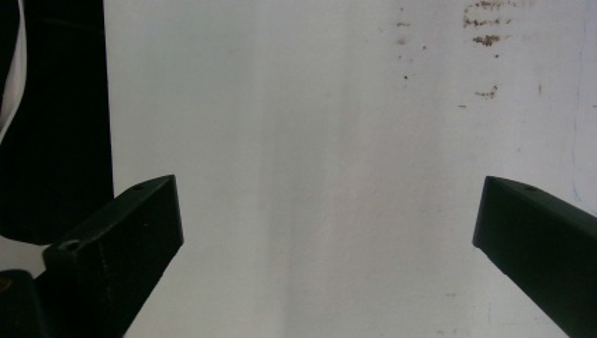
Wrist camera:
Q: What is the distance between the camera and the spot at 338,228?
a: 20.1 centimetres
b: 5.8 centimetres
c: 37.6 centimetres
d: 10.8 centimetres
A: a
Q: Which one's nearer, the spot at 510,204 or the spot at 427,69?
a: the spot at 510,204
b: the spot at 427,69
A: a
Q: Looking from the camera, how much further away is the spot at 394,252 than the spot at 127,217?
a: 4.0 centimetres
b: 13.6 centimetres
c: 25.0 centimetres
d: 7.3 centimetres
A: b
Q: what is distance between the spot at 338,228 and the spot at 427,69
a: 47.4 centimetres
b: 23.5 centimetres
c: 5.7 centimetres
d: 11.6 centimetres
A: d
Q: distance camera the spot at 516,169
a: 40.0 centimetres
b: 19.9 centimetres
A: b
Q: Find the distance between the spot at 131,62 and the camera.
a: 40.3 centimetres
b: 8.9 centimetres
c: 19.0 centimetres
d: 4.2 centimetres
A: c
